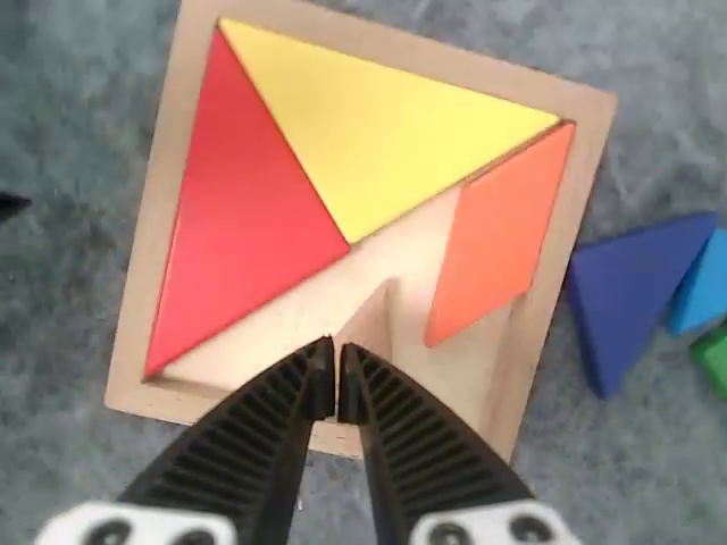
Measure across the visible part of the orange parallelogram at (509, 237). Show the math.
True size ≈ 2.7 cm
Endpoints: (452, 221), (541, 246)
Apparent size = √((541 - 452)² + (246 - 221)²) = 92 px
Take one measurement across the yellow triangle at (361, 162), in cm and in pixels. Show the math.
True size ≈ 4.6 cm
Endpoints: (341, 231), (390, 67)
Apparent size = √((390 - 341)² + (231 - 67)²) = 171 px
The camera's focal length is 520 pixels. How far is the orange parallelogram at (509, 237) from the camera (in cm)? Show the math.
Distance = focal length × true size / apparent size = 520 × 2.7 / 92 = 15.3 cm
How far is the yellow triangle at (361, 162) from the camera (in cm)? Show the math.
Distance = focal length × true size / apparent size = 520 × 4.6 / 171 = 14.0 cm
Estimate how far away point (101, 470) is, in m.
0.160
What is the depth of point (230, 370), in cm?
15.5
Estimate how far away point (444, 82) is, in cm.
14.2
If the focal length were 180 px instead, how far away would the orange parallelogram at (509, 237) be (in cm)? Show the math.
Distance = focal length × true size / apparent size = 180 × 2.7 / 92 = 5.3 cm
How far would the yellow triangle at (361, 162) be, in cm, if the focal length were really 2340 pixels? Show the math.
Distance = focal length × true size / apparent size = 2340 × 4.6 / 171 = 62.9 cm
